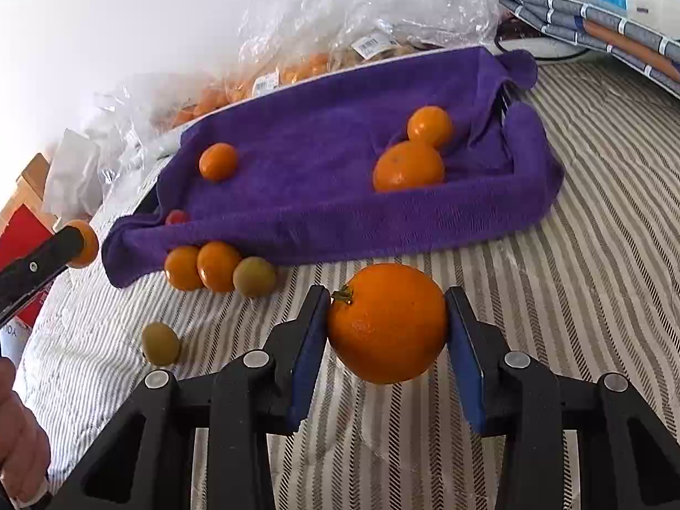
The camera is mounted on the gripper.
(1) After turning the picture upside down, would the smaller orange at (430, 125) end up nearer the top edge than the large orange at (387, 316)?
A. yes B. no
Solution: B
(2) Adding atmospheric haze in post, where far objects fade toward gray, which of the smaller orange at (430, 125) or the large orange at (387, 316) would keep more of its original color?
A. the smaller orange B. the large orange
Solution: B
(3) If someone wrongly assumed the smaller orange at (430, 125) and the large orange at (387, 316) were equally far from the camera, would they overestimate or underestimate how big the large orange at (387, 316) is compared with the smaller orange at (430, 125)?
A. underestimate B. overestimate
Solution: B
